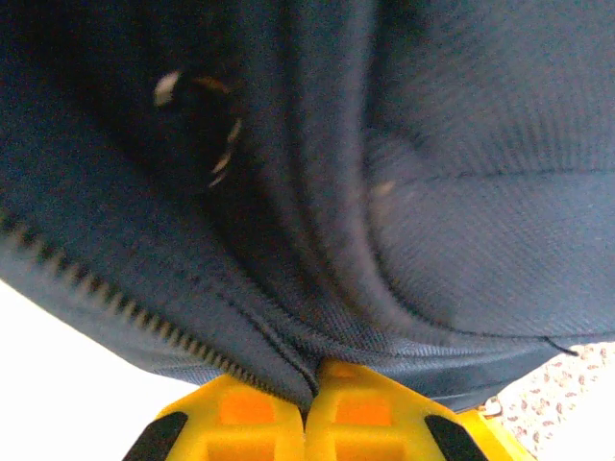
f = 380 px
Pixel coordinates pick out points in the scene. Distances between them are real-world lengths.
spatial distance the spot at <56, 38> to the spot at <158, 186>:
3 cm
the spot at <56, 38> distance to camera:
7 cm
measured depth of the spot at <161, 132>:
8 cm
